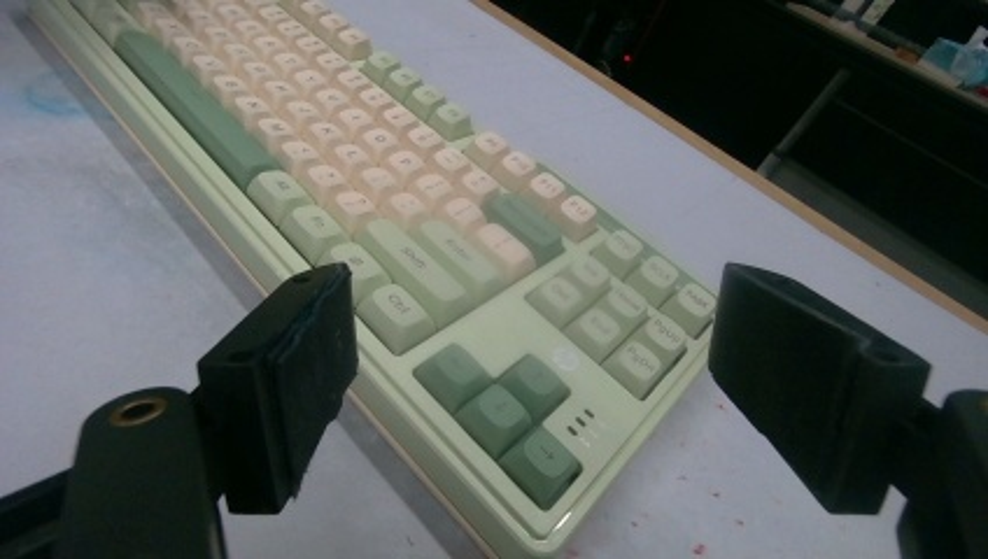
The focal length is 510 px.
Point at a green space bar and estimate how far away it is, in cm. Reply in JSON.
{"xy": [231, 145], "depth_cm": 20.1}
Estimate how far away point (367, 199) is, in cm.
20.9
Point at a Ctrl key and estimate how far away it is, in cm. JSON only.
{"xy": [392, 315], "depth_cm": 16.5}
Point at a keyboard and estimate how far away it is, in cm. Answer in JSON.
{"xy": [532, 317], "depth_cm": 19.1}
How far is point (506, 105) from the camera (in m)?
0.382
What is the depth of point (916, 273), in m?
1.392
